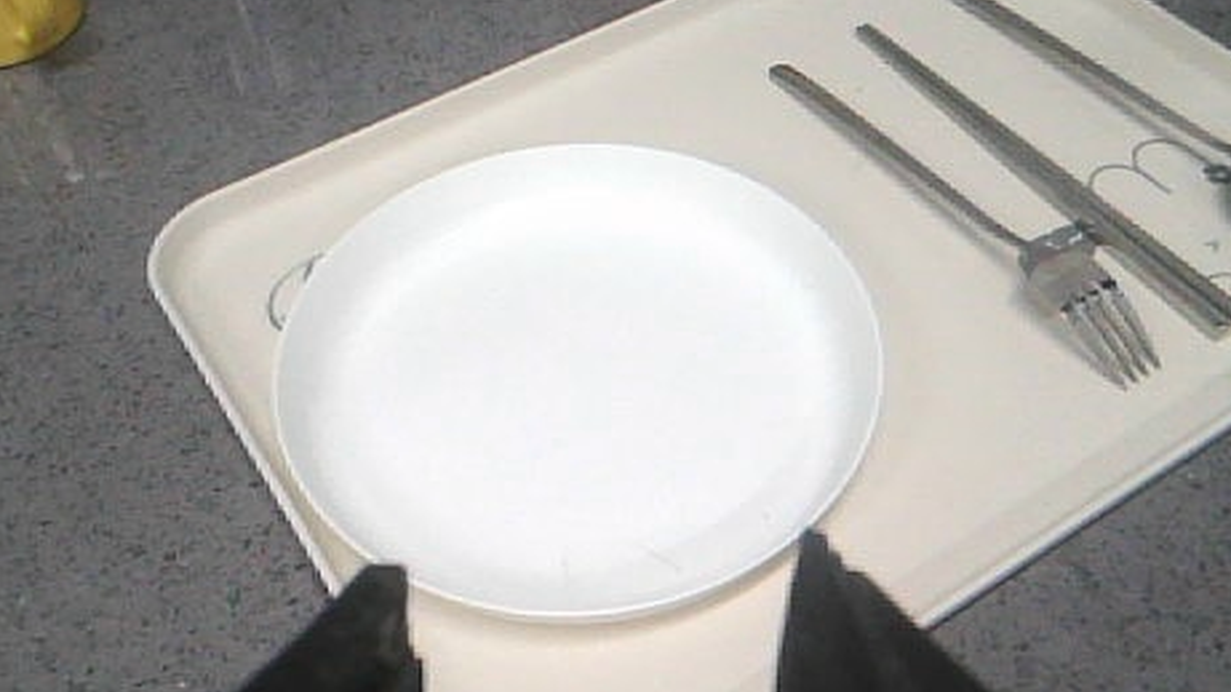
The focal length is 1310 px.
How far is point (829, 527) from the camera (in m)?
0.374
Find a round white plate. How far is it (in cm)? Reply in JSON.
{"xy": [578, 383], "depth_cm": 40.9}
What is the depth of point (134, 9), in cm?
55.7
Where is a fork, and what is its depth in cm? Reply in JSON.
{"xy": [1072, 284], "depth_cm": 41.1}
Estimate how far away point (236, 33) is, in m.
0.543
